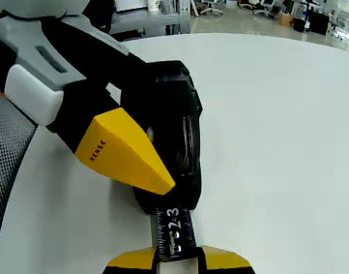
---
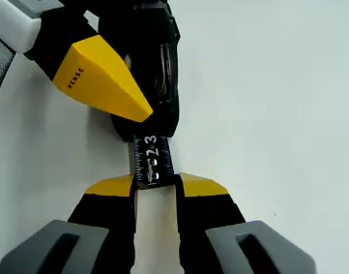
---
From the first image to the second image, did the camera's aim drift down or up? down
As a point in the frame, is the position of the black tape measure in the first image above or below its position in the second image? below
